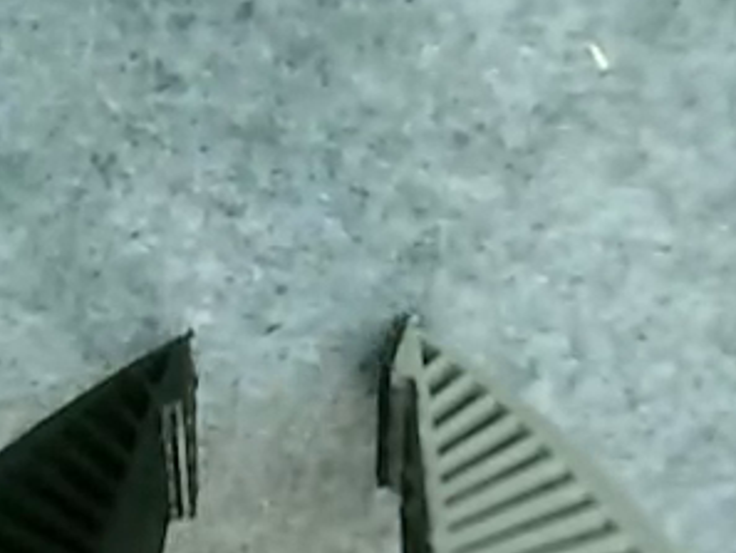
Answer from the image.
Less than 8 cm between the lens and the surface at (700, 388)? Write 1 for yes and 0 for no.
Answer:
0
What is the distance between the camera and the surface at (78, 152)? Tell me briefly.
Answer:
10.7 cm or so.
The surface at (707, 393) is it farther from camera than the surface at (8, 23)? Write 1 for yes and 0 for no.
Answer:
1
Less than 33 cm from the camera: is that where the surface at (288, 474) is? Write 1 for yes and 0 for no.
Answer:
1
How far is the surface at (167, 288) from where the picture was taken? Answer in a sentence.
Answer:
I'd estimate 11.7 cm.
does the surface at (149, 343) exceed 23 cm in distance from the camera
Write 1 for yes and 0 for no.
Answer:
0
